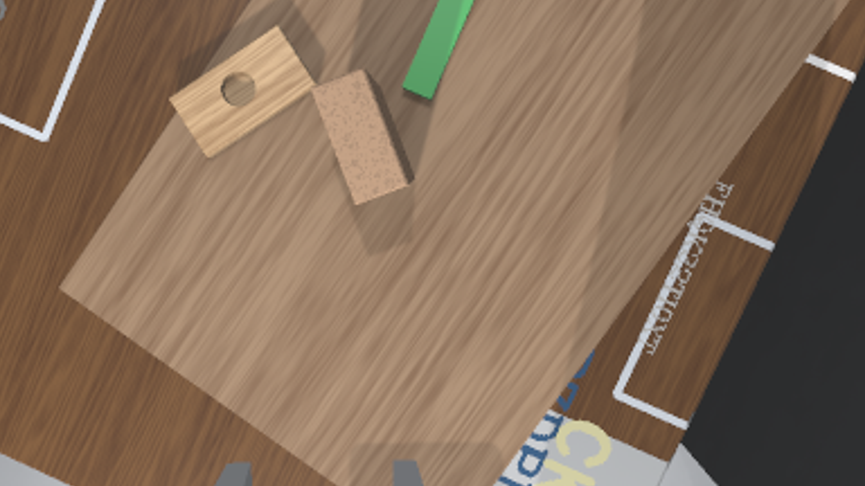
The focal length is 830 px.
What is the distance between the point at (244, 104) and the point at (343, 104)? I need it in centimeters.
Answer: 10.7cm
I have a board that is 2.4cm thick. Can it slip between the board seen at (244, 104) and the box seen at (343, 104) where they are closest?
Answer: nope
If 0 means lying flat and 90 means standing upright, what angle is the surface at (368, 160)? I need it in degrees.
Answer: 0°
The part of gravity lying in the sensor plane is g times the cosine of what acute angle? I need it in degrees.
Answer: 84°
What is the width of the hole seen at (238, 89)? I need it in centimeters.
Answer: 1.6cm
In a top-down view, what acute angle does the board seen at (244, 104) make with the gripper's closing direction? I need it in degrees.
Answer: 32°
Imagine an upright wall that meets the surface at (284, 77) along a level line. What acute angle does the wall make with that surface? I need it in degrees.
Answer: 90°
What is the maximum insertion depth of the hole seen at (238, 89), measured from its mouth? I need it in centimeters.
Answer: 0.7cm
